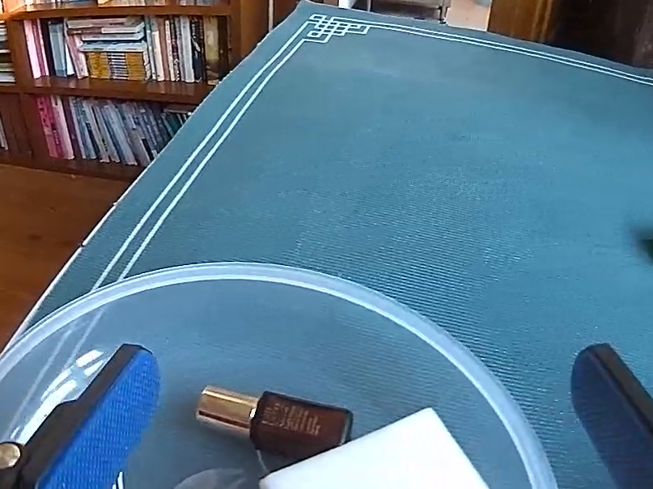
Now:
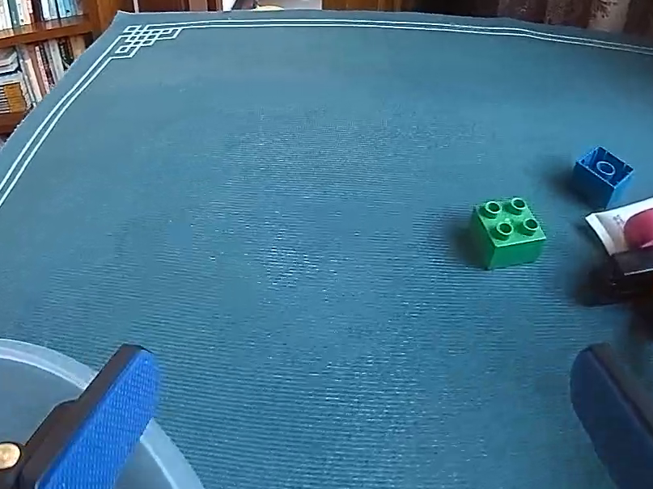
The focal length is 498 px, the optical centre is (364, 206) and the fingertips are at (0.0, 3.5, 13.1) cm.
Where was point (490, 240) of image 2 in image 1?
out of view
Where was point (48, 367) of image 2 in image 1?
[344, 295]
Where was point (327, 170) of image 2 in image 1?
[531, 173]
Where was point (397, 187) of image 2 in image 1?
[592, 197]
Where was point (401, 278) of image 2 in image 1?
[608, 267]
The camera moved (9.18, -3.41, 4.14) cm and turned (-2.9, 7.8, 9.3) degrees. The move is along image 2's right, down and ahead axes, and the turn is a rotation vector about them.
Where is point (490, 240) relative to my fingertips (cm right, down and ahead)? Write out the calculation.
In image 1: out of view, so can't triangulate
Depth by eye ≈ 25.1 cm
Right of the camera ≈ 6.5 cm
Down from the camera ≈ 1.8 cm
Offset = (right, down, depth) − fingertips = (6.5, 1.8, 25.1) − (0.0, 3.5, 13.1) = (6.5, -1.7, 12.0) cm
Is that point where the fingertips would close? no
